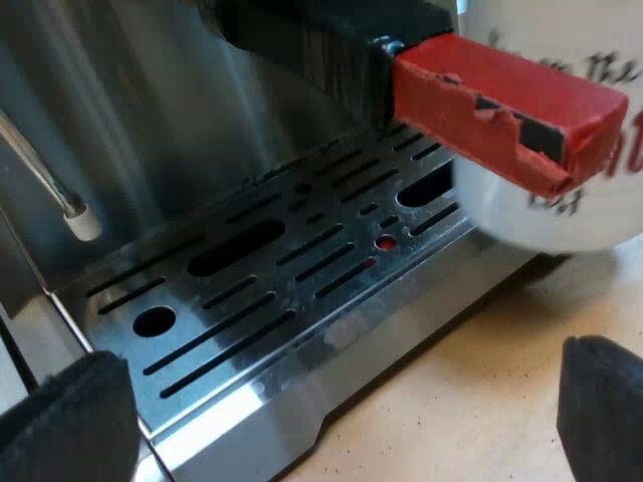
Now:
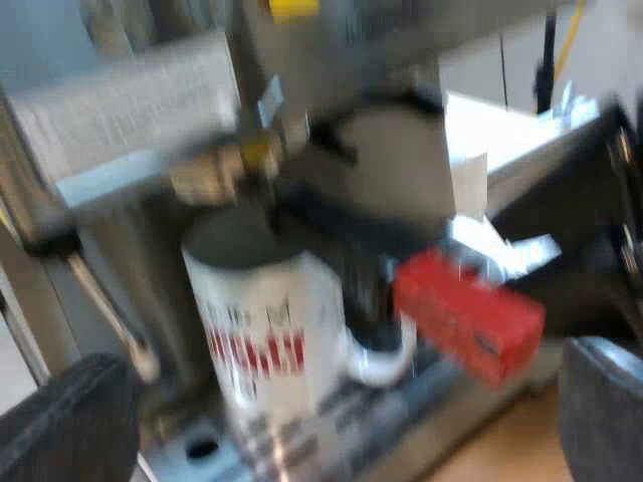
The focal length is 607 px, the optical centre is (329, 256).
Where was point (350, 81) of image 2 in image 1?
out of view
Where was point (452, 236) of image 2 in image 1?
hidden
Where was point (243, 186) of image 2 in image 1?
out of view
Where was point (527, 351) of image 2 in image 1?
[597, 159]
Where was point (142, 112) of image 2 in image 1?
out of view
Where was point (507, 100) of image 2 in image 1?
out of view
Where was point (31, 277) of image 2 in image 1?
out of view
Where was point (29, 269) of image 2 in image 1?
out of view
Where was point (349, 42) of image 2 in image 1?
out of view
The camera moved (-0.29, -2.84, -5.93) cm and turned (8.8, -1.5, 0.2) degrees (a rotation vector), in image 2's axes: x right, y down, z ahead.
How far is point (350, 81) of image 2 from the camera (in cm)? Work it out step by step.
In image 1: out of view, so can't triangulate
Depth by eye ≈ 24.1 cm
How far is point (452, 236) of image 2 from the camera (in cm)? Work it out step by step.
In image 1: hidden, so can't triangulate
Depth by eye ≈ 47.5 cm
